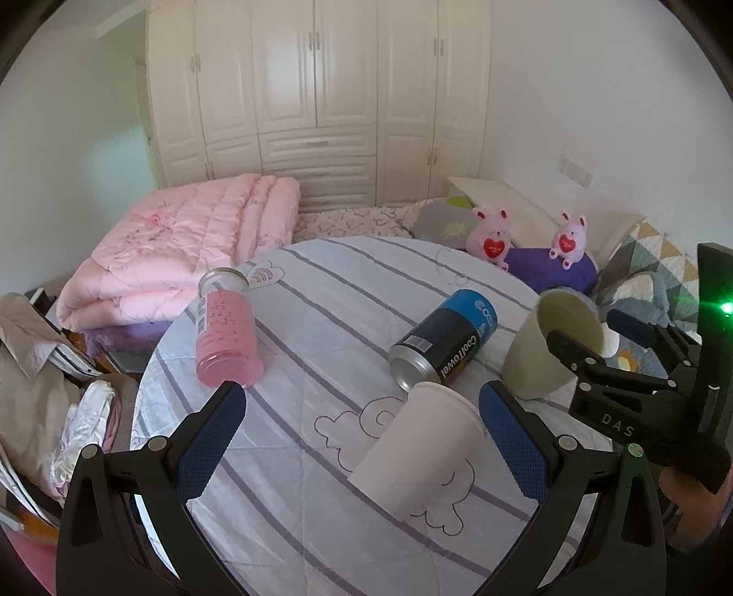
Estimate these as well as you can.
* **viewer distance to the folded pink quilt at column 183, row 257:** 30 inches
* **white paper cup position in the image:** column 422, row 454
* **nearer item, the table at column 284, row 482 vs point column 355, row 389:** The table at column 284, row 482
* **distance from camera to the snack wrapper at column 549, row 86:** No snack wrapper in this image
